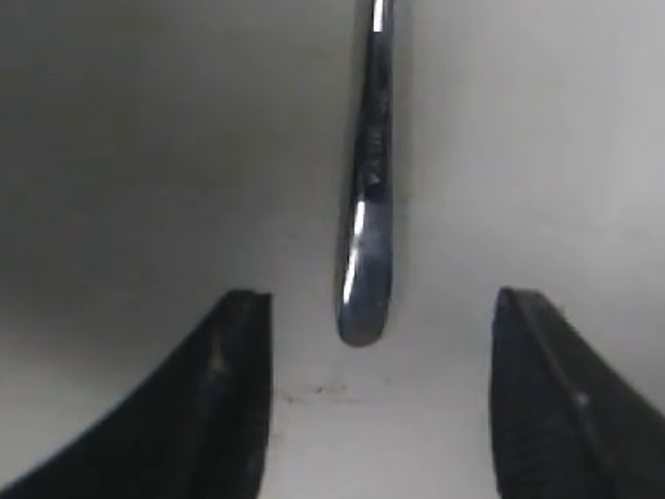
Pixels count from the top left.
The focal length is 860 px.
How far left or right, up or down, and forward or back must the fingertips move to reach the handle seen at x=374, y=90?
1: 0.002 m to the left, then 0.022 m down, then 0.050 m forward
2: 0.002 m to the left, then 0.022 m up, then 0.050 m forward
2
